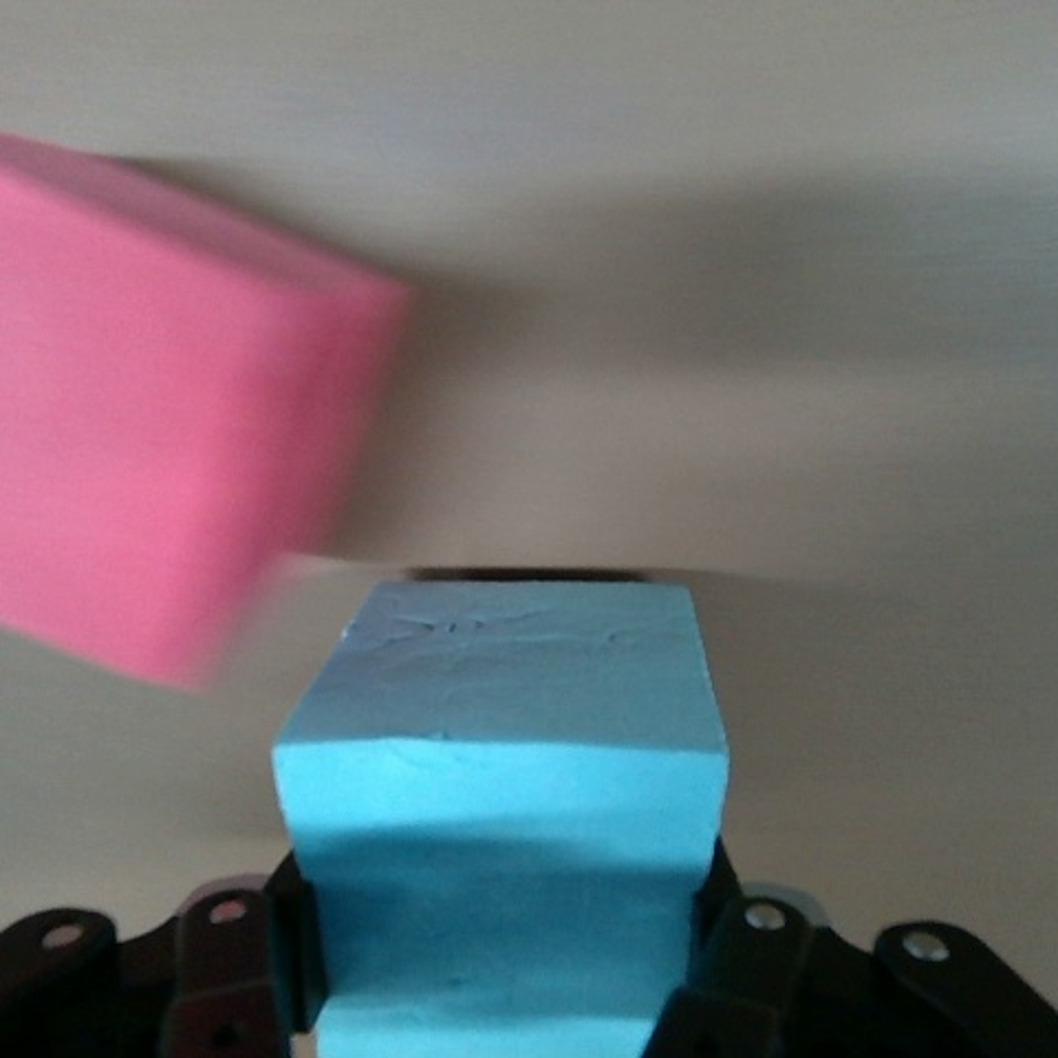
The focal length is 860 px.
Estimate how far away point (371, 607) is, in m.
0.151
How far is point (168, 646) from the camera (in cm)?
12.1
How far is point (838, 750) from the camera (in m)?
0.191
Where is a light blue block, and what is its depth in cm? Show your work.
Location: (503, 750)
Endpoints: (287, 819), (719, 819)
Apparent size = 719 − 287 = 432 px
Actual size ≈ 5.9 cm
Depth = focal length × actual size / apparent size = 860 × 5.9 / 432 = 11.7 cm
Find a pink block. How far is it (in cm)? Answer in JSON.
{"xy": [120, 380], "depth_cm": 10.9}
